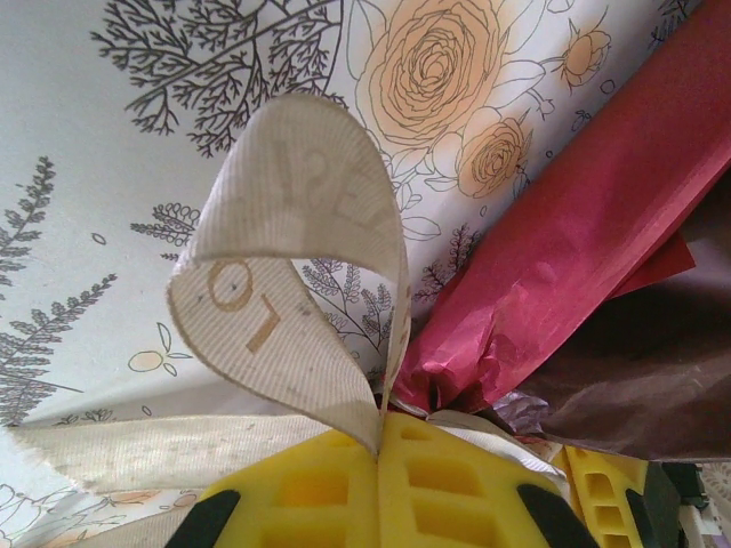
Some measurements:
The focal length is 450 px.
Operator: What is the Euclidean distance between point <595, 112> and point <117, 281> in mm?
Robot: Roughly 156 mm
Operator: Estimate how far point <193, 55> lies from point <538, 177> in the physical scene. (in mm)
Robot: Roughly 116 mm
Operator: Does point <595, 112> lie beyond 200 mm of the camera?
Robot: No
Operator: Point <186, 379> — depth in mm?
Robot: Roughly 129 mm
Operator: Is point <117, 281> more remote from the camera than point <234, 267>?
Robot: Yes
